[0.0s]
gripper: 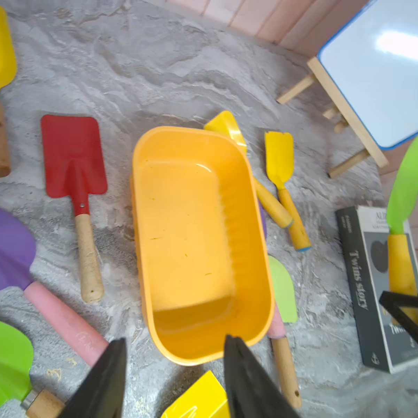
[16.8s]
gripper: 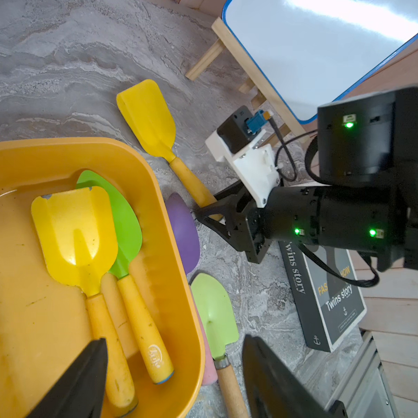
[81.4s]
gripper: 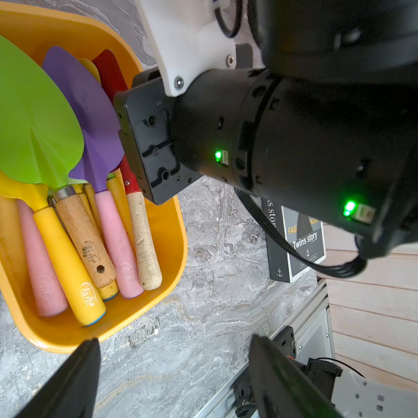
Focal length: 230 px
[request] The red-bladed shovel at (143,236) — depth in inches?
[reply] 8.9
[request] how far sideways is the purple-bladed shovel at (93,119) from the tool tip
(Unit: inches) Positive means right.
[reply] -2.7
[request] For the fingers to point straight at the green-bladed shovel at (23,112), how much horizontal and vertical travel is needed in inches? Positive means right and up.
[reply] [-4.3, +2.9]
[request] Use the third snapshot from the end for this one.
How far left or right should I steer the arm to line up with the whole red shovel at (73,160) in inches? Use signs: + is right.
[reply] -4.8
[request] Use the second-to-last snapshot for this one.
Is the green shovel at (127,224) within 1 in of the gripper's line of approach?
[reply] No
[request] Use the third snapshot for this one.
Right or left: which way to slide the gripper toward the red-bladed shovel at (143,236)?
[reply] left
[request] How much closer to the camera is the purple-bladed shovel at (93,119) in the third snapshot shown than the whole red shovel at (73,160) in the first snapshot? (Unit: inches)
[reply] 3.1
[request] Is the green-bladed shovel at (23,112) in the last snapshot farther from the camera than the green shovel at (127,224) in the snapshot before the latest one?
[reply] No
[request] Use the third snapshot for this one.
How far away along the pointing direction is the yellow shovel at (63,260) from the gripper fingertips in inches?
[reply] 3.7
